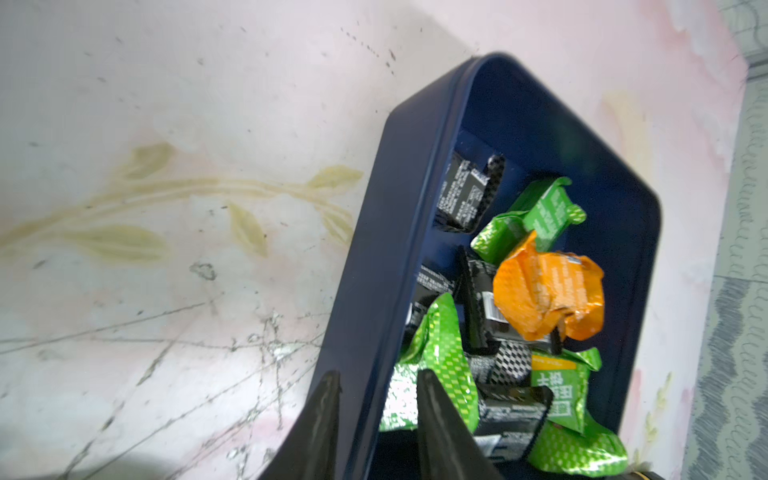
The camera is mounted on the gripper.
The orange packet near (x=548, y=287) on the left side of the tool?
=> no
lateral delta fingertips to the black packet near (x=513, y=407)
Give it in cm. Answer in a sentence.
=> The arm's lateral step to align the jaws with the black packet near (x=513, y=407) is 7.9 cm right.
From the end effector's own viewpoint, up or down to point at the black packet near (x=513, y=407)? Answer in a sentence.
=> In the wrist camera image, pointing straight at the black packet near (x=513, y=407) requires the gripper to move down.
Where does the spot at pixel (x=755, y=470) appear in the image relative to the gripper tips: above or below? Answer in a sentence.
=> In the image, the spot at pixel (x=755, y=470) is below the gripper tips.
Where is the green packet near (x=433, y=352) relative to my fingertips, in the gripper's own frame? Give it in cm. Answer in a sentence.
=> The fingertips will meet the green packet near (x=433, y=352) after a gripper-frame move of 2.7 cm right, 2.1 cm down and 3.1 cm forward.
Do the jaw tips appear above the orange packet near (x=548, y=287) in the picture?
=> No.
